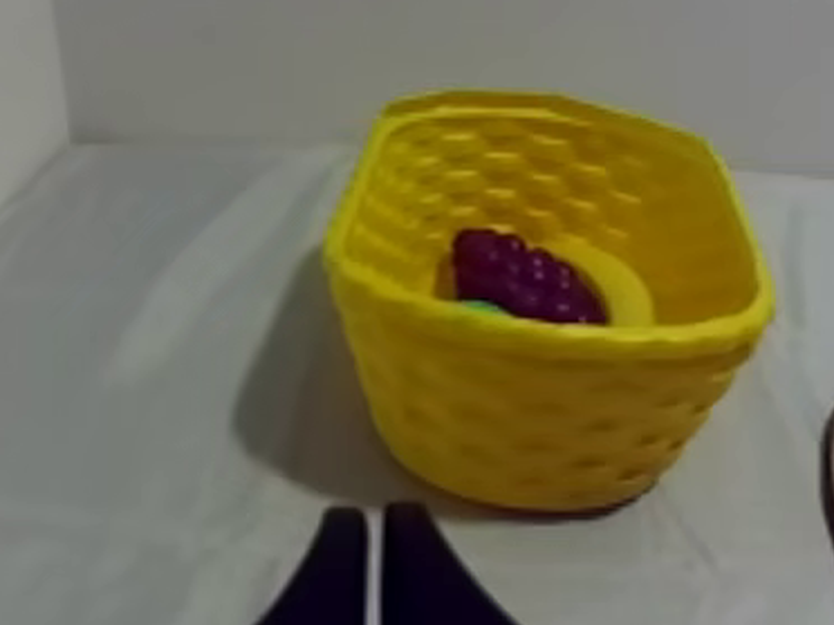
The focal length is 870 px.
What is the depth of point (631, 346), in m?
0.289
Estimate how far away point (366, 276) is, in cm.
31.3
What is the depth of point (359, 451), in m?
0.402
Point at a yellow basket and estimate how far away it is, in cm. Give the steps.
Position in the image: (539, 413)
Edge pixels: (328, 232), (734, 367)
Size in the image = √((734 - 328)² + (367 - 232)²) = 428 px
Real size ≈ 16.8 cm
Distance = focal length · real size / size in the image = 870 · 16.8 / 428 = 34.1 cm
